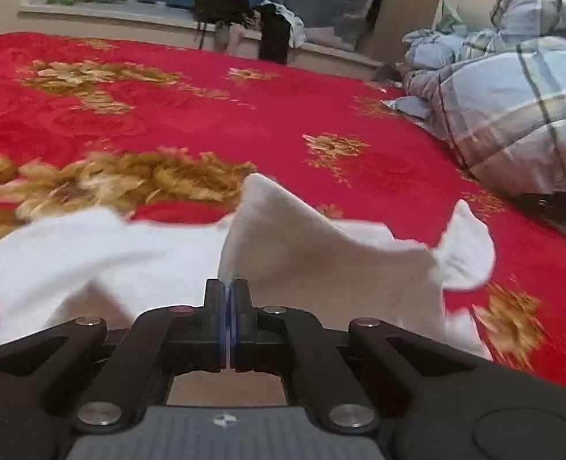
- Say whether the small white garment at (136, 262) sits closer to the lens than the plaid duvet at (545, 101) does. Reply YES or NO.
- YES.
